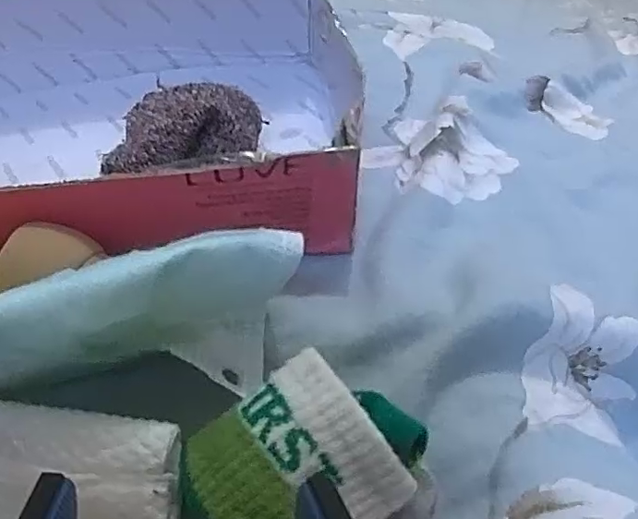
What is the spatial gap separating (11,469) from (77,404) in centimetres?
2.9

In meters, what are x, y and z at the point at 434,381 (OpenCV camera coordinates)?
(0.039, 0.039, 0.182)

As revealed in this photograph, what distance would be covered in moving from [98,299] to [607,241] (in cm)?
22.1

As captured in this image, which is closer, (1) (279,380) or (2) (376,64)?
(1) (279,380)

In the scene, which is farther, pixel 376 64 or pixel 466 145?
pixel 376 64

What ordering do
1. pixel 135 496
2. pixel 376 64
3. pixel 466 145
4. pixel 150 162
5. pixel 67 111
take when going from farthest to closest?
1. pixel 376 64
2. pixel 67 111
3. pixel 466 145
4. pixel 150 162
5. pixel 135 496

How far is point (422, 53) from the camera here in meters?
0.355

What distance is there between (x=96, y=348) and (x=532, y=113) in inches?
10.98

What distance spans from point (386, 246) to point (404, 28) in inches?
9.24

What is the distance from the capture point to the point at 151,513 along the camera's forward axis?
0.455 feet

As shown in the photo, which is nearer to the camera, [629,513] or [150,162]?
[629,513]

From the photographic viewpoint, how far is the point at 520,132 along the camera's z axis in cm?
29.6

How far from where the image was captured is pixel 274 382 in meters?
0.149

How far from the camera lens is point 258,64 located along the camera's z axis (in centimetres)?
34.1

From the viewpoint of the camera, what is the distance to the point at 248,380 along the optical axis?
0.175 meters

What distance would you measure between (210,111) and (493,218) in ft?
0.417

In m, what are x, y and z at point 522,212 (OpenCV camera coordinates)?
(0.093, -0.023, 0.246)

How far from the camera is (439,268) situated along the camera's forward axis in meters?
0.217

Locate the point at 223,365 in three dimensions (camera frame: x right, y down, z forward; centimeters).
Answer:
(-2.9, 3.3, 17.0)

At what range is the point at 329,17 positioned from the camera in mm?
282

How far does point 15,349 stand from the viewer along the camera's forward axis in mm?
132

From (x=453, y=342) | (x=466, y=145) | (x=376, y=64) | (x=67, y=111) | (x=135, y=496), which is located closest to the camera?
(x=135, y=496)

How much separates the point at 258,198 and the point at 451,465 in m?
0.115
